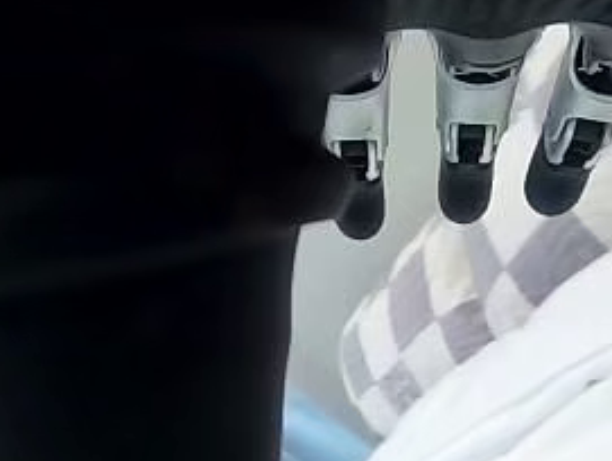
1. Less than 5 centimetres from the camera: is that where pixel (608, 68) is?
No.
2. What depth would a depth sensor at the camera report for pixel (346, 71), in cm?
6.5 centimetres.
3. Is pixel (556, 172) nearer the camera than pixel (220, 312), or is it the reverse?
Pixel (220, 312).
